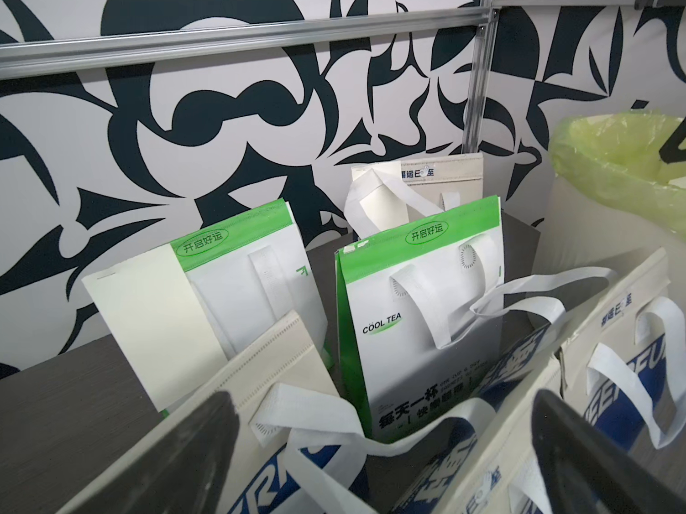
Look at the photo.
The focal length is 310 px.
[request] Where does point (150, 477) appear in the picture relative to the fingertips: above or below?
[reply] below
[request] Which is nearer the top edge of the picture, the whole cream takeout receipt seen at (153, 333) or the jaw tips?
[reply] the whole cream takeout receipt seen at (153, 333)
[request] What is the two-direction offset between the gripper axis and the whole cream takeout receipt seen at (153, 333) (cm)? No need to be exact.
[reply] left: 21, down: 12
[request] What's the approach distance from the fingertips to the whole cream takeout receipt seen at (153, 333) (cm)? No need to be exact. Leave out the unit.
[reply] 16
